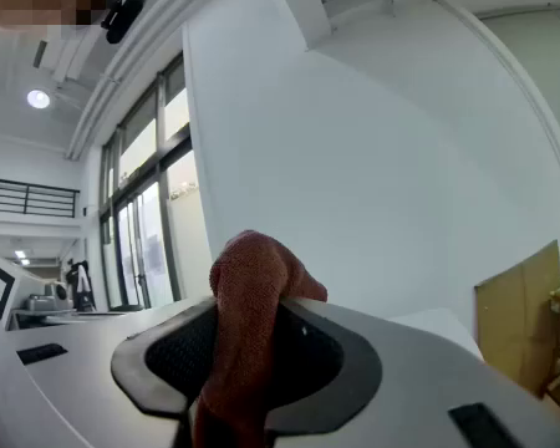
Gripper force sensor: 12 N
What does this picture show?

A wrist or gripper camera view of a reddish-brown cloth held up in front of a pale wall, with tall windows to the left.

I'd like the distance from the camera to point (367, 210). I need it in mm. Answer in JSON.

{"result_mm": 871}

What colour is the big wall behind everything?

The wall is white.

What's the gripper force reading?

The gripper force sensor reads 12 N.

What depth would a depth sensor at the camera report for the point seen at (242, 362)? I need it in mm. Answer in JSON.

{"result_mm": 80}

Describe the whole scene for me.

The camera looks past a dark gripper with a reddish-brown cloth bunched in it, over a grey surface. Behind it is a high white wall with tall dark-framed windows on the left. There's a railing and some equipment at the far left, and brown cardboard at the right edge.

